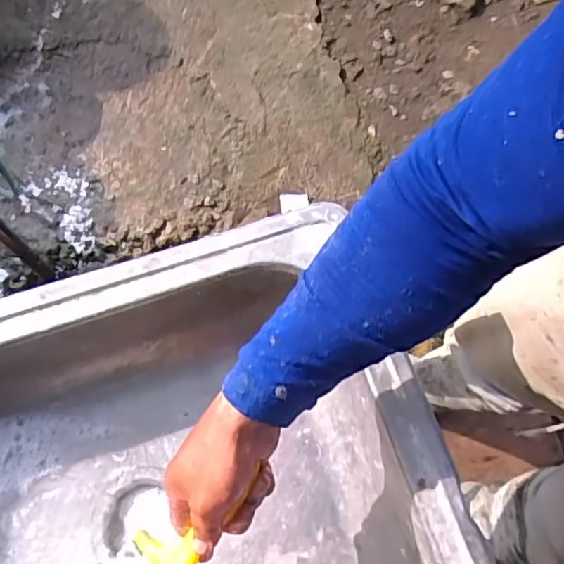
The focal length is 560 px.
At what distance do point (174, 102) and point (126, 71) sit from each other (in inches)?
7.64

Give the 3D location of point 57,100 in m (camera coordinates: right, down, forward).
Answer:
(-0.665, -0.537, 1.576)

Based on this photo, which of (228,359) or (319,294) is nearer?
(319,294)

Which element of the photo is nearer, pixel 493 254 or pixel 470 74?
pixel 493 254

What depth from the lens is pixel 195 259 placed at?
0.60 m

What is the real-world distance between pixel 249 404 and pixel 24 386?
13.75 inches

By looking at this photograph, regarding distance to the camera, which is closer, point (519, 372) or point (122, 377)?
point (122, 377)

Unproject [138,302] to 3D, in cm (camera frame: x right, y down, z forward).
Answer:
(-15.2, 1.9, 59.3)

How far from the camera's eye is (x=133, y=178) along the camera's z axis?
154.7 centimetres

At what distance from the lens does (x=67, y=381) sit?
0.68 m

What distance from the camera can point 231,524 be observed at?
501 millimetres

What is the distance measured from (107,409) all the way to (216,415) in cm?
27.5

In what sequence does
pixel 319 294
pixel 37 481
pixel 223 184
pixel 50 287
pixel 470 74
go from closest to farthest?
1. pixel 319 294
2. pixel 50 287
3. pixel 37 481
4. pixel 223 184
5. pixel 470 74

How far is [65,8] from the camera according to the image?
5.267 ft

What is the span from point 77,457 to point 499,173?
0.57 metres

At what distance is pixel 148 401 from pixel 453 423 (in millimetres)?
866

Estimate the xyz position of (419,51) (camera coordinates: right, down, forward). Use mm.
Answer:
(444, -748, 1743)

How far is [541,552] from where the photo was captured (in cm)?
81.7

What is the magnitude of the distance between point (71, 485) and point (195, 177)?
1.01m

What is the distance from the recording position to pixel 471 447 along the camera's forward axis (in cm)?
131.3

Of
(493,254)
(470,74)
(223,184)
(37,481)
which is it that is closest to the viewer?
(493,254)

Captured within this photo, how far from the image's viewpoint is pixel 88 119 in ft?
5.19

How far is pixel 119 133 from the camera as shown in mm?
1568
